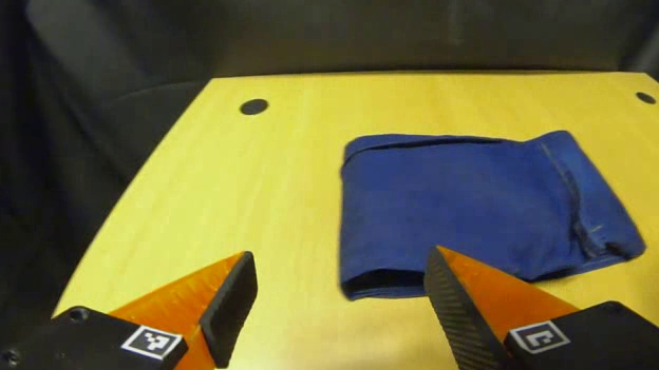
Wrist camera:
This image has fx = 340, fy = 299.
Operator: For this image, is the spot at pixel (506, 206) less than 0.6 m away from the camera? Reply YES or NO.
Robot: YES
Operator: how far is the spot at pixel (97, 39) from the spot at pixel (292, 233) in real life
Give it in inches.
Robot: 25.3
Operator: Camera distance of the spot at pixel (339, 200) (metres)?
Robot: 0.403
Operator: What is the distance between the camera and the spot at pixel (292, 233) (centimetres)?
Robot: 37.4
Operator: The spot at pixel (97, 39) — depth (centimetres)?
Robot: 54.9
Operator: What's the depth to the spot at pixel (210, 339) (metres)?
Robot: 0.092
